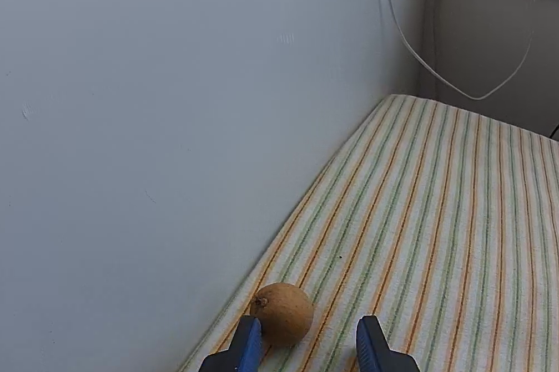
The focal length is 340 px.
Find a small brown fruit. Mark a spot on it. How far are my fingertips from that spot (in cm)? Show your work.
Where the fingertips would meet: pixel (308, 326), depth ≈ 13.1 cm
Small brown fruit: pixel (283, 308), depth ≈ 12.1 cm
Ahead = object depth − fingertip depth = 12.1 − 13.1 = -1.0 cm
Right of the fingertips ≈ -0.9 cm
Down from the fingertips ≈ -0.9 cm
Distance = √(ahead² + right² + down²) = √((-1.0)² + (-0.9)² + (-0.9)²) = 1.6 cm
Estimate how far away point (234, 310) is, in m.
0.14
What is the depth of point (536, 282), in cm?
13.8
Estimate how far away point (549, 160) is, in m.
0.20
